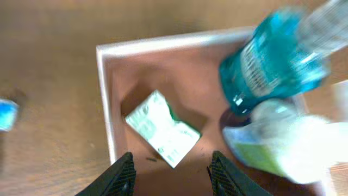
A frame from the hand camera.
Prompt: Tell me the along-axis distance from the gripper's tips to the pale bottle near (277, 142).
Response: 4.9cm

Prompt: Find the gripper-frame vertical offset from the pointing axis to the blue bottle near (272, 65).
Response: up 2.9cm

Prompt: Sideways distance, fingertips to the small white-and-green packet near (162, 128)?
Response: left 1.5cm

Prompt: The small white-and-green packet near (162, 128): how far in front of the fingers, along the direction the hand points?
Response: 11.0cm

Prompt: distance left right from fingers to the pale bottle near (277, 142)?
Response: right 9.0cm

